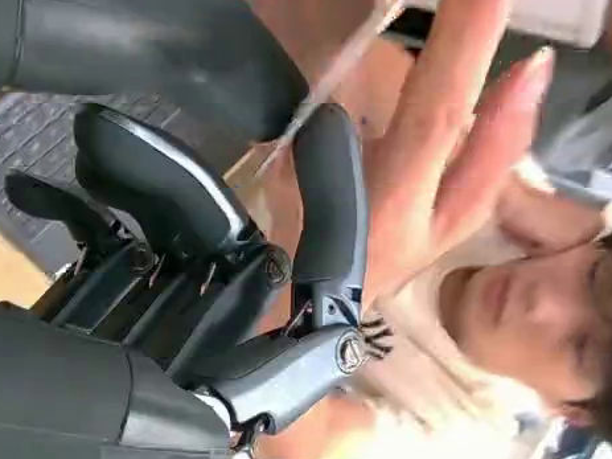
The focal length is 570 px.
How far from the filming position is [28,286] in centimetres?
52.2

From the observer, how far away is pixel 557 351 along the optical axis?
1.634 feet

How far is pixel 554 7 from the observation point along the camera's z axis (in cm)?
64.2

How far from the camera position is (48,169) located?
0.481 meters

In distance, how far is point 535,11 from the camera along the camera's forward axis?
65.9 cm
